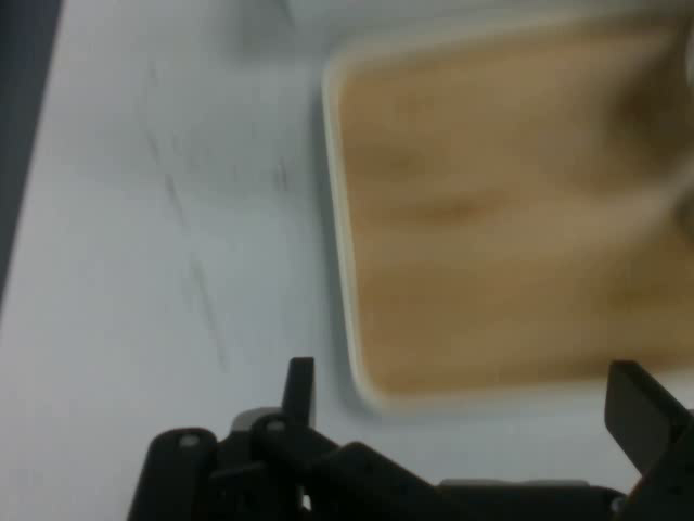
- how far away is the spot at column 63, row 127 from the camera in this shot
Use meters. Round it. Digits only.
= 0.40
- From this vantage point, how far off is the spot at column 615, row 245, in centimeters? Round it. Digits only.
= 34
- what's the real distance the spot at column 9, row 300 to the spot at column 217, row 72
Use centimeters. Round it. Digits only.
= 18
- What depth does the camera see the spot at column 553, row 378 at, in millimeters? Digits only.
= 337
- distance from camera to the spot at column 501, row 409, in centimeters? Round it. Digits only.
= 34
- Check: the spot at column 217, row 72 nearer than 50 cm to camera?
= yes
